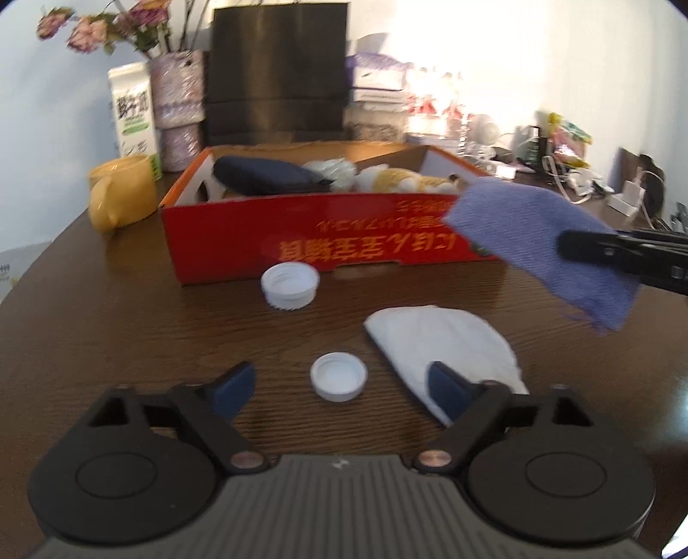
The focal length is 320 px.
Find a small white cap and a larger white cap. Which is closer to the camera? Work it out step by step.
Small white cap: pixel (338, 380), depth ≈ 17.1 cm
Larger white cap: pixel (290, 284), depth ≈ 22.8 cm
Depths: 17.1 < 22.8
Closer to the camera: small white cap
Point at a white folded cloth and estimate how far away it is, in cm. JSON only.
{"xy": [443, 339], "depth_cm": 19.3}
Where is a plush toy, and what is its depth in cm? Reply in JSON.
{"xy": [404, 180], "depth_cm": 31.6}
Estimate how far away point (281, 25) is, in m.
0.429
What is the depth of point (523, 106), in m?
0.677
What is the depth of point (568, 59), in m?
0.587
